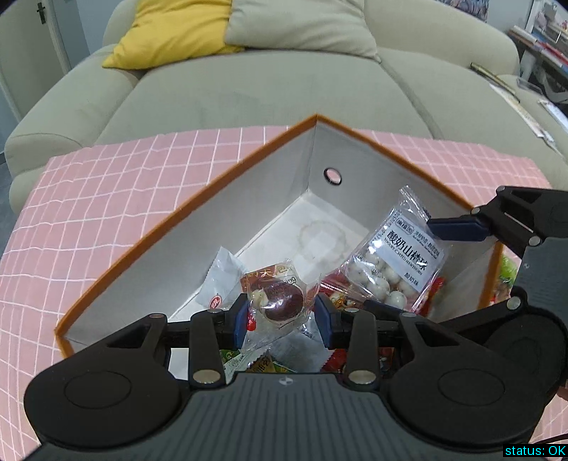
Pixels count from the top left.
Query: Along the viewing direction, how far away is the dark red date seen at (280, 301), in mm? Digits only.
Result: 147
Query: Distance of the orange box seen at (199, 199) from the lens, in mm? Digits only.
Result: 182
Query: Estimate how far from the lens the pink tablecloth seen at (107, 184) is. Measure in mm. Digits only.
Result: 340
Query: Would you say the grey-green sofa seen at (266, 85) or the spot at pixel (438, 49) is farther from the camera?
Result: spot at pixel (438, 49)
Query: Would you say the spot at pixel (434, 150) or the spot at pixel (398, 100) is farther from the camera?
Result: spot at pixel (398, 100)
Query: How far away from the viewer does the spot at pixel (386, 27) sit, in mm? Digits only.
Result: 712
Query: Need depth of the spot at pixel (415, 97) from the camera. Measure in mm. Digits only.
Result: 527
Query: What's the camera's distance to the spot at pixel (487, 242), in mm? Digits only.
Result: 184
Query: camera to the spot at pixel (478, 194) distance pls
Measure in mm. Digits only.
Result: 353
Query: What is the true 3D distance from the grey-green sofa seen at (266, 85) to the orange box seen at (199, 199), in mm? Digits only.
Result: 420
